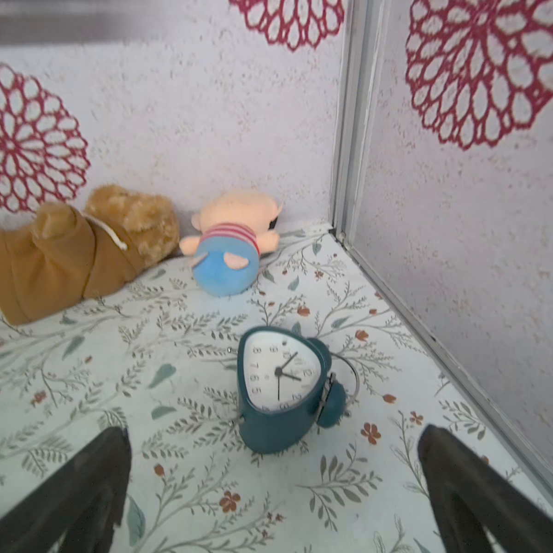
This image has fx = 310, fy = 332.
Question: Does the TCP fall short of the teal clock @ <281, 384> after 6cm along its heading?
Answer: Yep

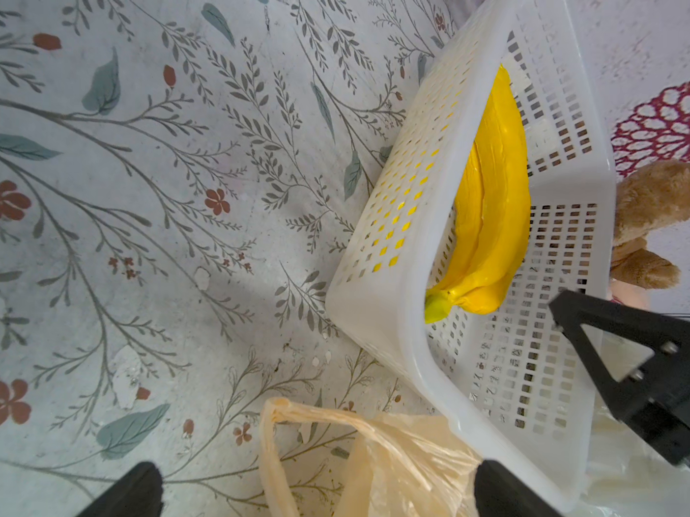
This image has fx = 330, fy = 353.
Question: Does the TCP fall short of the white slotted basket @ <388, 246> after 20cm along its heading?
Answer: Nope

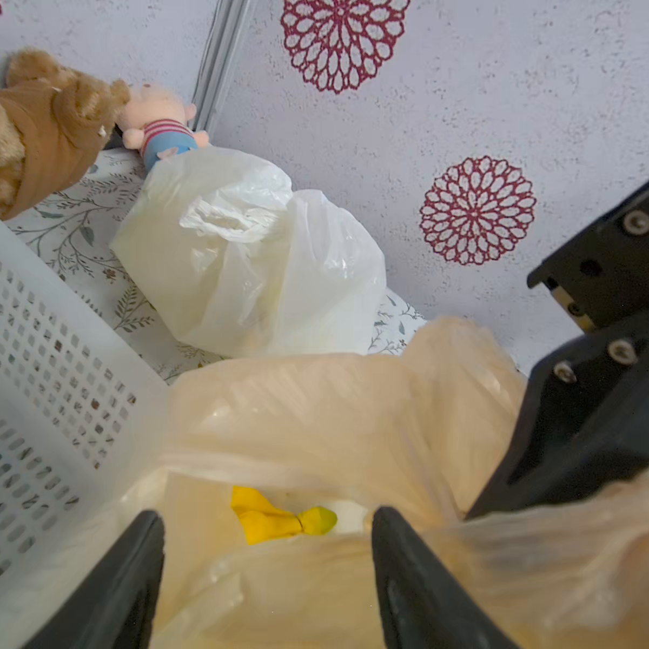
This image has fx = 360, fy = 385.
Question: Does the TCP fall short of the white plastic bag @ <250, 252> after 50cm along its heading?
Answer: Nope

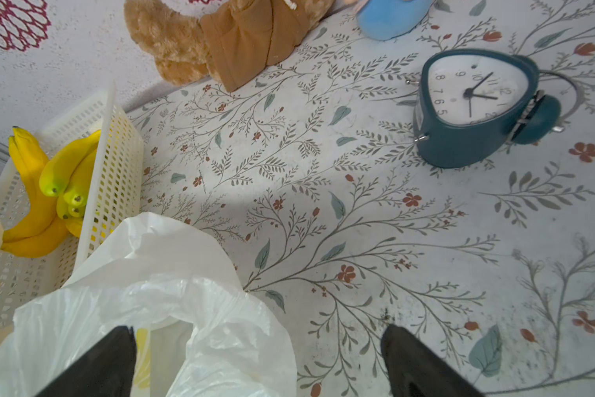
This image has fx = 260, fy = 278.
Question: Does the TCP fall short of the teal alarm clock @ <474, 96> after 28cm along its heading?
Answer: Nope

